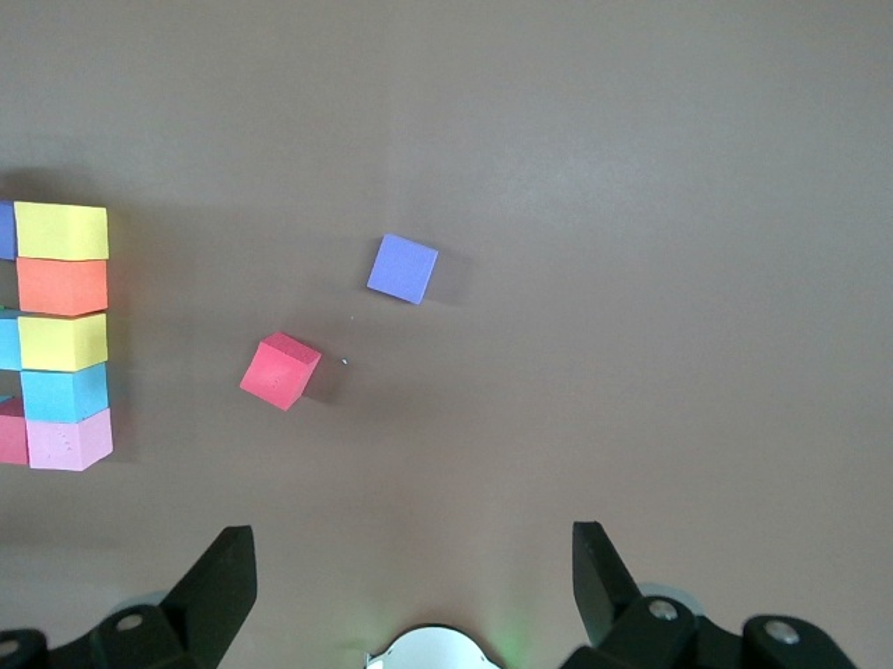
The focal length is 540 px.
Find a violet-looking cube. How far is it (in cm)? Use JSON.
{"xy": [405, 261], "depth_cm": 57.9}
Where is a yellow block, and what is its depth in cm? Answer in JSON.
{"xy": [50, 230], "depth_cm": 58.0}
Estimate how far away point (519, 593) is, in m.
0.713
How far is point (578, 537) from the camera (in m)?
0.143
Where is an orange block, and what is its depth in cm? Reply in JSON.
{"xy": [53, 286], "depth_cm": 59.3}
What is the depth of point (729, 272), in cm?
62.8
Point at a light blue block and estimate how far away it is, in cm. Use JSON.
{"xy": [57, 396], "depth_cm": 61.4}
